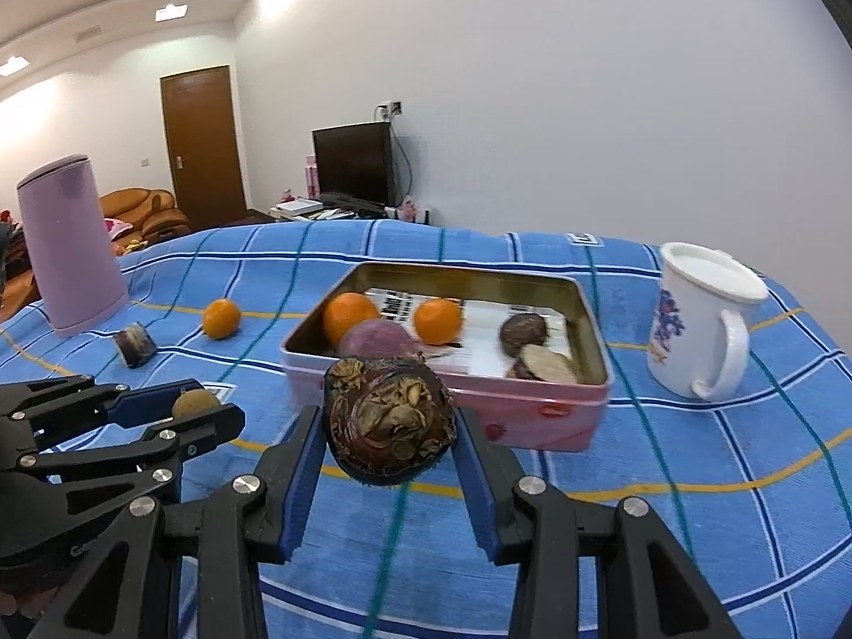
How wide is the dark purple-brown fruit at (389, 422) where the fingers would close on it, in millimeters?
41 millimeters

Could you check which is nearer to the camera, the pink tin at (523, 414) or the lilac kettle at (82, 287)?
The pink tin

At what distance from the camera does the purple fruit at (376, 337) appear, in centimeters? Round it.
22 centimeters

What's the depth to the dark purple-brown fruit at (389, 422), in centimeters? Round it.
10 centimeters

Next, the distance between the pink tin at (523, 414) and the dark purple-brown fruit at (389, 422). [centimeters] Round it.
11 centimeters

